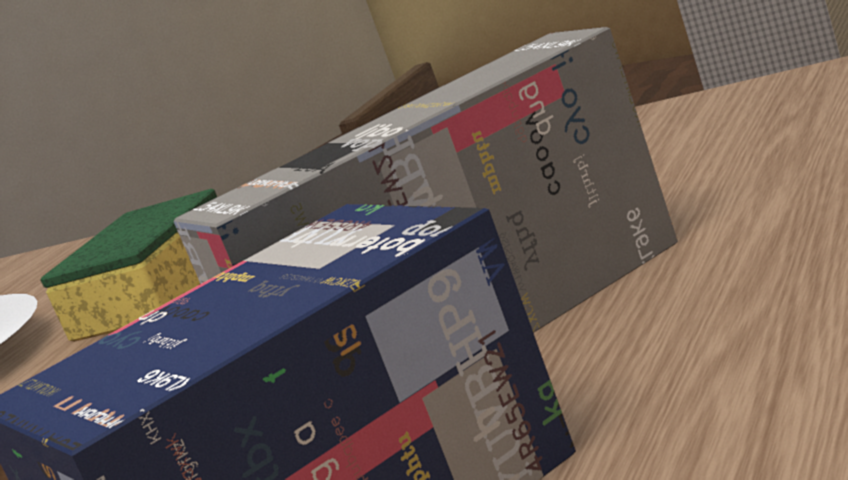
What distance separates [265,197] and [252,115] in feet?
13.597

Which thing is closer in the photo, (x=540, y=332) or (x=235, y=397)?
(x=235, y=397)

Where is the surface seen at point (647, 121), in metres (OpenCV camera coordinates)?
(0.114, -0.061, 0.690)

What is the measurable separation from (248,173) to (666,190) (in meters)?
3.986

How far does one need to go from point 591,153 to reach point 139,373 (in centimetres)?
21.1

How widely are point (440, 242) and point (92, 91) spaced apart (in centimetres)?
392.2

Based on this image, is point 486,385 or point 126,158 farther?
point 126,158

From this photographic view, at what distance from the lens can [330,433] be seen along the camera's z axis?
0.336 meters

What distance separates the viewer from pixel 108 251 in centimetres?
67.3

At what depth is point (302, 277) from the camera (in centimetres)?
36.2

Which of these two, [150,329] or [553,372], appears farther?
[553,372]

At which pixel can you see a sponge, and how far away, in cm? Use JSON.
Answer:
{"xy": [124, 270], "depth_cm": 65.6}

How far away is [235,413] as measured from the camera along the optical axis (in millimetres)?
321

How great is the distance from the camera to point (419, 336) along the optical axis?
13.82 inches

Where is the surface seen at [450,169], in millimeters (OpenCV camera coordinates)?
(9, -24, 456)

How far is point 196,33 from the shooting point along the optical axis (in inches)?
172.19

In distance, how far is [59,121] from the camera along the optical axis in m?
4.038

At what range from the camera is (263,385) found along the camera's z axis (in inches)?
12.79
